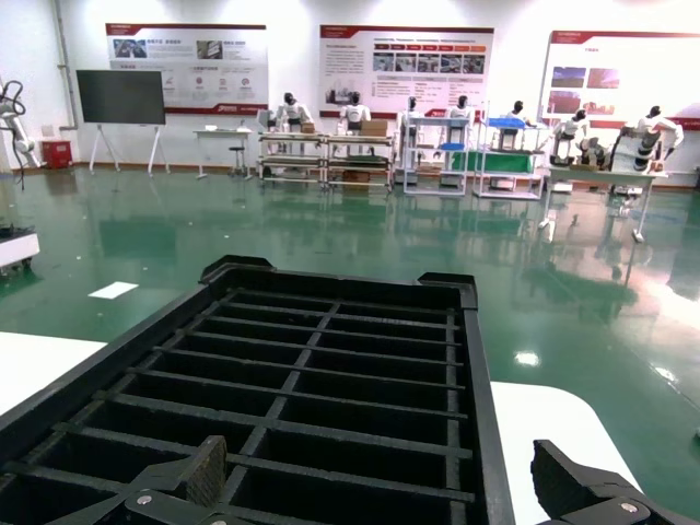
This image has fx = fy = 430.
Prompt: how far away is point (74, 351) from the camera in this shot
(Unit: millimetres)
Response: 636 mm

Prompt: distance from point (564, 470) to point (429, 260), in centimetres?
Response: 331.3 cm

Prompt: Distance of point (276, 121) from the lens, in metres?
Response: 6.080 m

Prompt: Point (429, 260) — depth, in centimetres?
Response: 339.4 cm

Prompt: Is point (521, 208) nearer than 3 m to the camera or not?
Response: no

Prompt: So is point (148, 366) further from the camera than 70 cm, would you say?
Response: no

